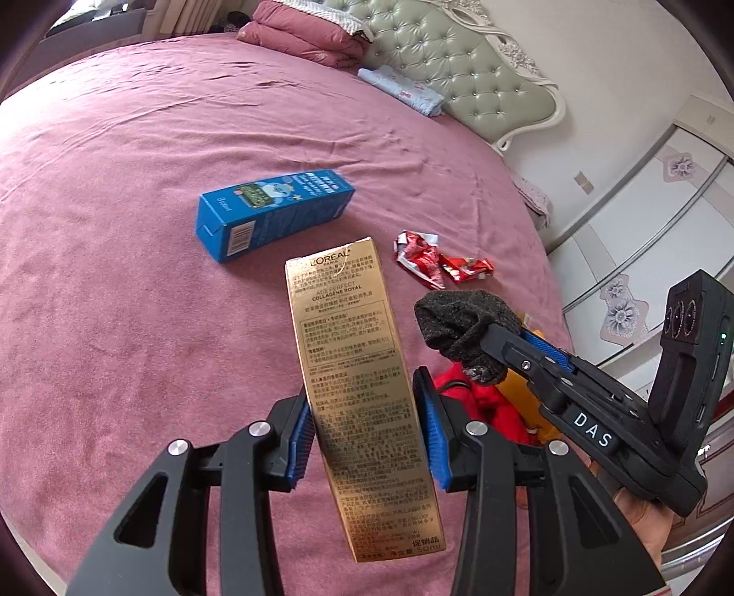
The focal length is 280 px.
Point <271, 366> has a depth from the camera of 200 millimetres.
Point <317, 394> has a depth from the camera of 93 millimetres.
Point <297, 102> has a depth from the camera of 515 millimetres.
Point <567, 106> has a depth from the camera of 1197 millimetres.
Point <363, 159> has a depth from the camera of 472 millimetres.
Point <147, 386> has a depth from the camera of 142 millimetres.
